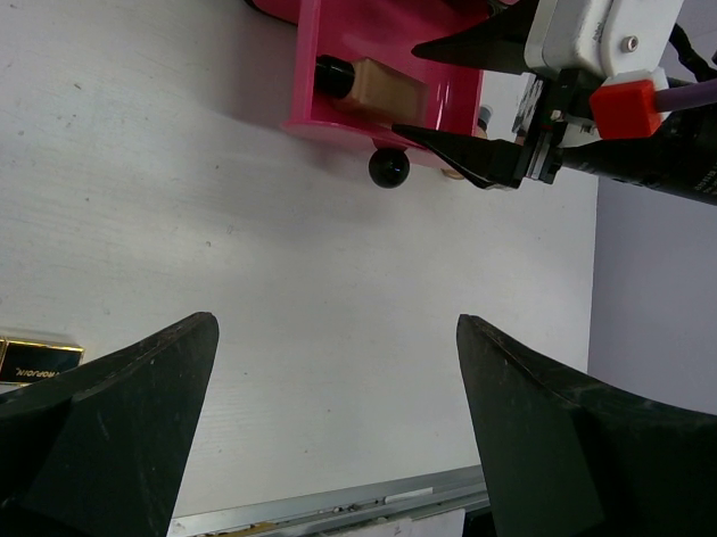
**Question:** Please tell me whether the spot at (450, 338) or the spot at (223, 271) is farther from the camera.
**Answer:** the spot at (450, 338)

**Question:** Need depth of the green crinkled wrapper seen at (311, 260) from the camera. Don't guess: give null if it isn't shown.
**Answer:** null

